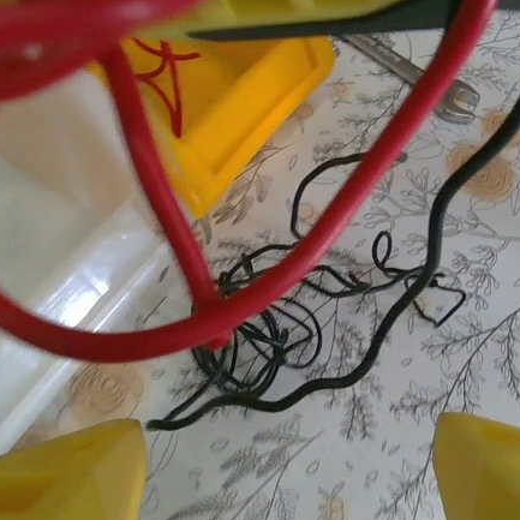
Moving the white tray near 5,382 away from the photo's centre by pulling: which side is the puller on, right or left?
Left.
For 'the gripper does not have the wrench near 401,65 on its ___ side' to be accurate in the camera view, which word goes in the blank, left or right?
Left.
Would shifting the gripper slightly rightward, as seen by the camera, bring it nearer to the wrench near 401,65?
Yes.
